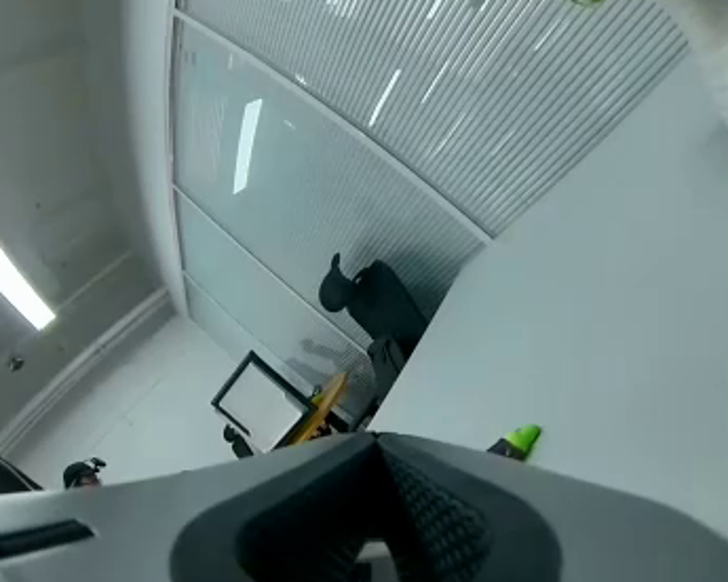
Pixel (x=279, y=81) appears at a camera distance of 105.9 cm.
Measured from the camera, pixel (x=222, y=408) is 169.7 cm away.
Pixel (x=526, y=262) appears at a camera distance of 61.9 cm.
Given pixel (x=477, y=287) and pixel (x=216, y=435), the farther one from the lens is pixel (x=216, y=435).
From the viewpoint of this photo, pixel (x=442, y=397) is 55.0 cm away.
